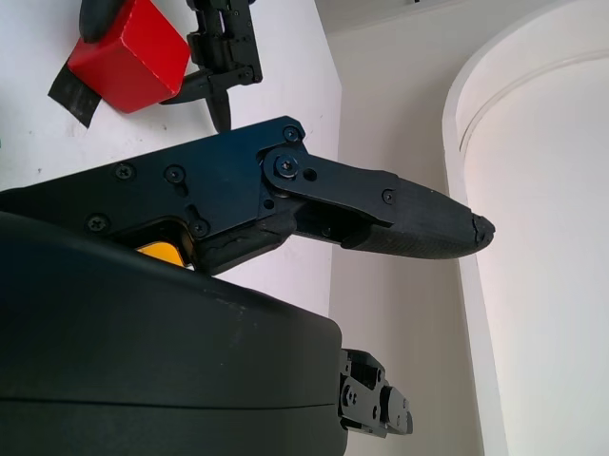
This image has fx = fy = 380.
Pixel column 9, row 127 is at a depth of 20.0 cm.
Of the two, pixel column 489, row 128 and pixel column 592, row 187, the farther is pixel column 489, row 128.
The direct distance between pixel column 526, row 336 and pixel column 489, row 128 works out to 57.9 cm.
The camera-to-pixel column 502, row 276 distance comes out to 87.9 cm.
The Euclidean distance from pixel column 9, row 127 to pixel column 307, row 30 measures 69.5 cm.
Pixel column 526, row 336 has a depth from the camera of 81.3 cm.
